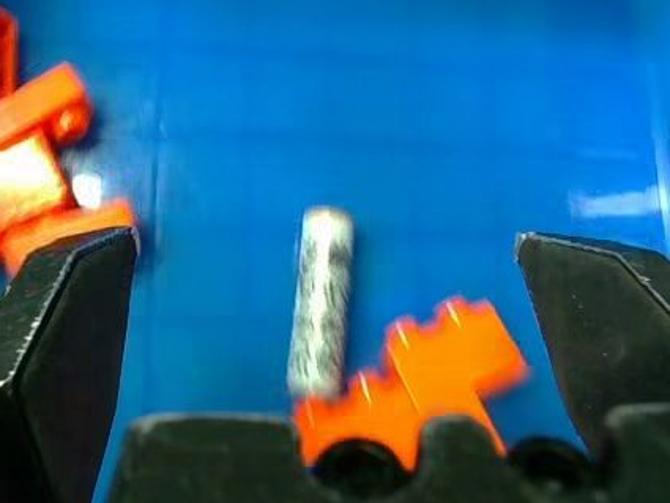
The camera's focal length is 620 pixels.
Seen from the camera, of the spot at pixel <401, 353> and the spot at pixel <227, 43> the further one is the spot at pixel <227, 43>.
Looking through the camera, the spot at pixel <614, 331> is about 8.1 cm away.
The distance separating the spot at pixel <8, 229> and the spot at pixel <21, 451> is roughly 9.8 cm.
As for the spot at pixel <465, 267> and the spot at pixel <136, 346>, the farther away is the spot at pixel <465, 267>.
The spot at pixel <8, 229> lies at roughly 14.2 cm from the camera.
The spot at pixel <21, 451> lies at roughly 6.0 cm from the camera.
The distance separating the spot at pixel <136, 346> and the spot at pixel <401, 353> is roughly 6.6 cm.
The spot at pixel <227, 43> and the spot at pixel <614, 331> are 13.7 cm apart.
